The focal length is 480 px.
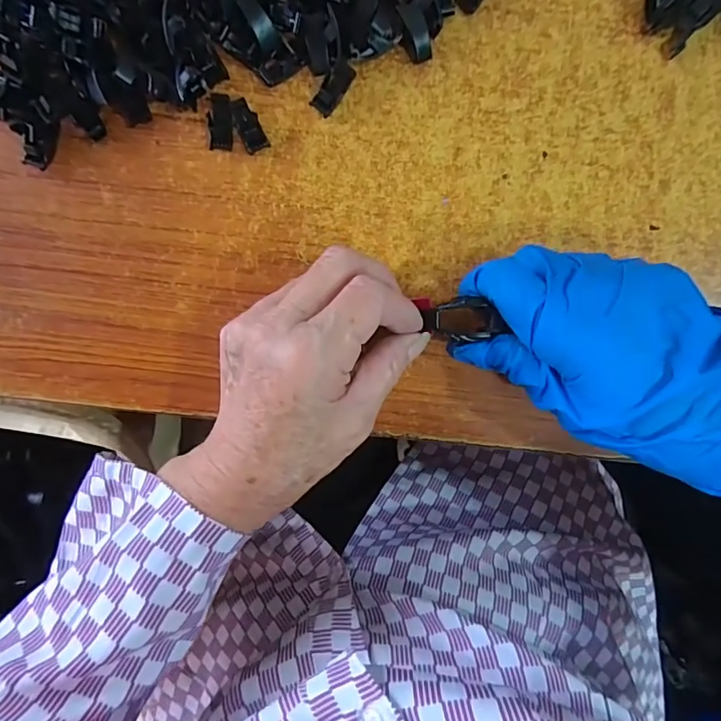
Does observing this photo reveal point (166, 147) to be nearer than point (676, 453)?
No

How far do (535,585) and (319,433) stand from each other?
194 millimetres

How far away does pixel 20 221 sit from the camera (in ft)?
0.831

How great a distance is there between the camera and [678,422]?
0.194 meters

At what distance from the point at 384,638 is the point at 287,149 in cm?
26.3

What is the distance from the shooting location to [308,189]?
0.841ft

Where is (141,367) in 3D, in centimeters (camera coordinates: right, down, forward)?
(-11.9, 0.4, 26.1)

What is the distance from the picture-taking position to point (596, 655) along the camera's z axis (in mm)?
291

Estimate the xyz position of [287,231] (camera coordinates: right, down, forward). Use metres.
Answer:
(-0.039, -0.069, 0.258)

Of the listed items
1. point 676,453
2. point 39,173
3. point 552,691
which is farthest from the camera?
point 39,173

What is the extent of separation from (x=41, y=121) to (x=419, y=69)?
194 millimetres

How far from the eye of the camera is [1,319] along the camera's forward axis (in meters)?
0.257

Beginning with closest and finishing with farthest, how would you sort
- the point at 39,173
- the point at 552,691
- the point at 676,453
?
the point at 676,453 < the point at 552,691 < the point at 39,173

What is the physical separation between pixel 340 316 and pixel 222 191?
11.3 cm

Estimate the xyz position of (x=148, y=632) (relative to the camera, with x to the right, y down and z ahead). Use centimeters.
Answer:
(-9.0, 11.6, 20.4)

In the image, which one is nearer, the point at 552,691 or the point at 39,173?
the point at 552,691

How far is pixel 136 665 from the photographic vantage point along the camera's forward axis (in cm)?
21.1

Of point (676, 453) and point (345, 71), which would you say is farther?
point (345, 71)

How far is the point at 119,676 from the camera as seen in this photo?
20.9 cm

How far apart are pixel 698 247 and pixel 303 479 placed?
0.243 meters

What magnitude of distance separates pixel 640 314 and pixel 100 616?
260mm

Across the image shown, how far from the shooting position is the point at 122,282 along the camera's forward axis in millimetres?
257

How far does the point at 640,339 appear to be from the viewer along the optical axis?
196 millimetres
